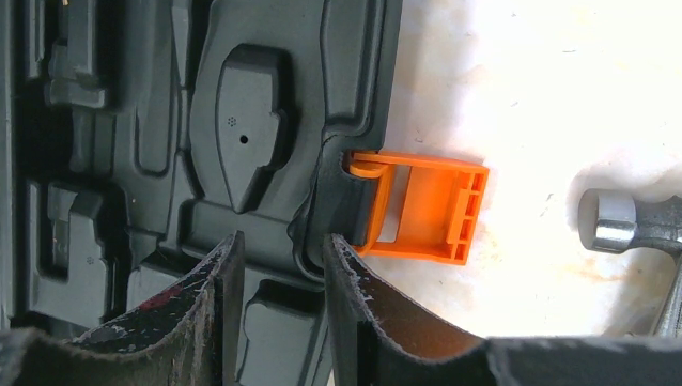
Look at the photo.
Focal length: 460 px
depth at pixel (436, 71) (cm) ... 16.6
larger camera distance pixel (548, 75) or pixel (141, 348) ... pixel (548, 75)
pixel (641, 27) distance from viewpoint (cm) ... 15.1
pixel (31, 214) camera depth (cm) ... 18.4
